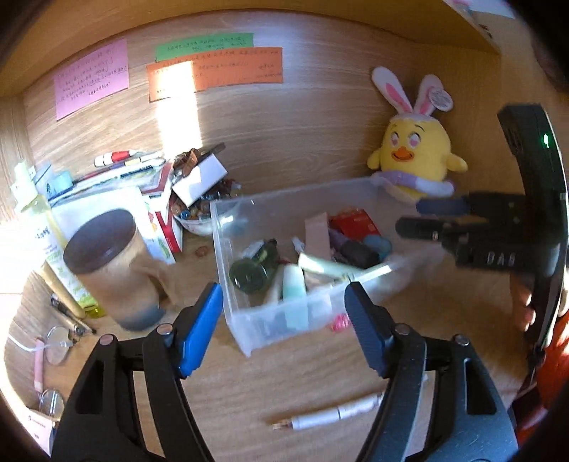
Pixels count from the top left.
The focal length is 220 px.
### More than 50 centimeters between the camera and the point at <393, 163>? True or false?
false

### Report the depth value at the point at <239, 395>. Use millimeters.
149 millimeters

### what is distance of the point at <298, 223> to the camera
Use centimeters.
31.0 centimeters

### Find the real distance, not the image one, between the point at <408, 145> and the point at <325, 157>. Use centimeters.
16.1 centimeters

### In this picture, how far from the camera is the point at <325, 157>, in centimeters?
40.2 centimeters

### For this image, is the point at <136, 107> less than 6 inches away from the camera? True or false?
false

